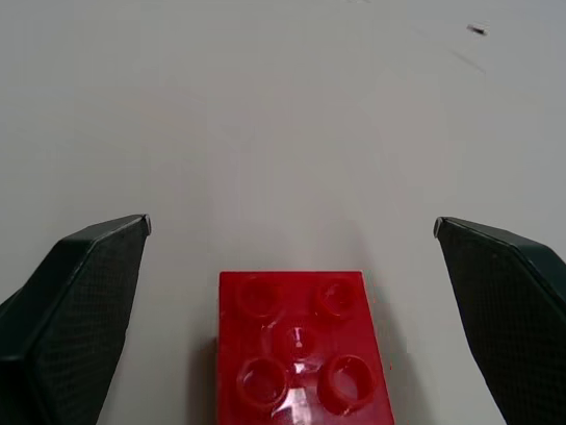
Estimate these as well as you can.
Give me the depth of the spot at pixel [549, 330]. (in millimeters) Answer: The spot at pixel [549, 330] sits about 63 millimeters away.
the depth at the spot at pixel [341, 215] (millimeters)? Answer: The spot at pixel [341, 215] sits about 154 millimeters away.
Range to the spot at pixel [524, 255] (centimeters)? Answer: Roughly 7.0 centimeters from the viewpoint.
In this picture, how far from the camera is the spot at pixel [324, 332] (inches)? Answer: Roughly 3.8 inches.
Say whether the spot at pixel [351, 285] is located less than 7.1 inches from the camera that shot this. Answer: yes
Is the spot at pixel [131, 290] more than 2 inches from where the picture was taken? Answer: yes
